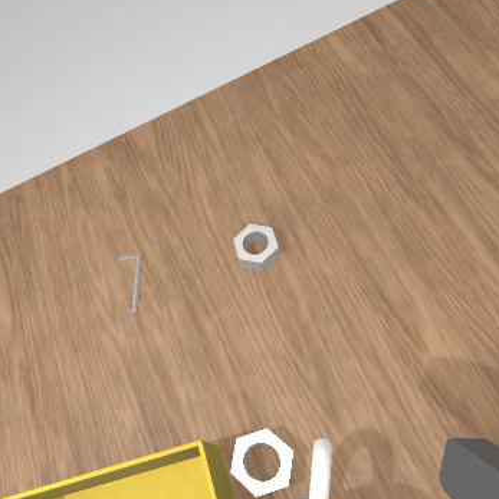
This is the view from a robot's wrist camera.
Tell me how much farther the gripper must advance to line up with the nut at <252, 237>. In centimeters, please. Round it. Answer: 29
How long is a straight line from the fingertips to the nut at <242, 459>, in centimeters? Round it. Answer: 22
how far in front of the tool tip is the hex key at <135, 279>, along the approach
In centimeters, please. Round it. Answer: 30
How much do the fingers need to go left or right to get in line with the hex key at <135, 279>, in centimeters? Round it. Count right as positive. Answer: -4
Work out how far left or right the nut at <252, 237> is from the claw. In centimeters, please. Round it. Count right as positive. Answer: 6
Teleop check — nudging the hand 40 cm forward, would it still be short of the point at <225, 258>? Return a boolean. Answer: False
